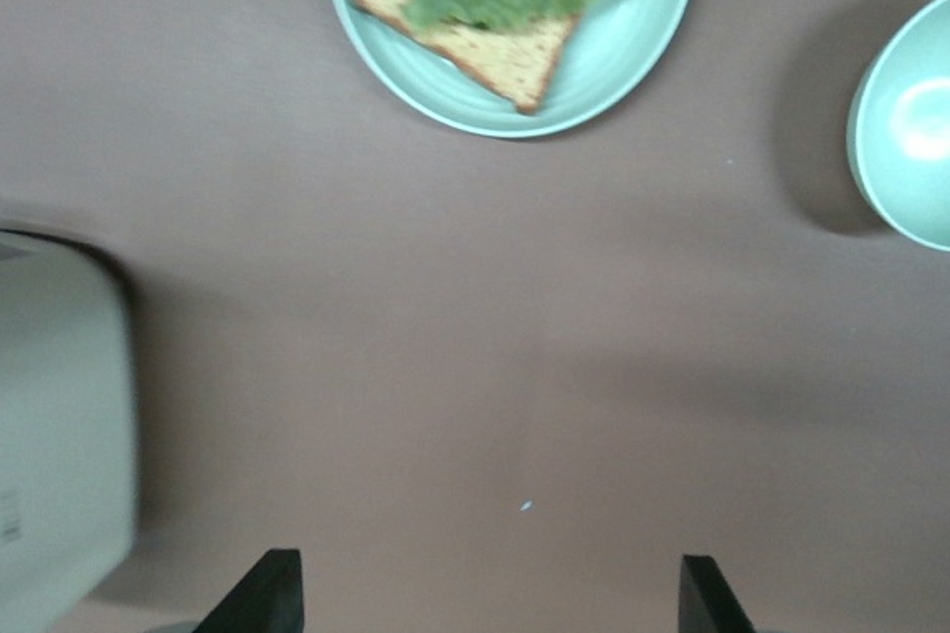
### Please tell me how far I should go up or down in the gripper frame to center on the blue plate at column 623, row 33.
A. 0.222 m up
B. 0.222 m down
A

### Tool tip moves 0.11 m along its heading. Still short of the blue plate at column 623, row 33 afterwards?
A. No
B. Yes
B

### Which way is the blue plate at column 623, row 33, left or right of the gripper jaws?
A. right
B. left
A

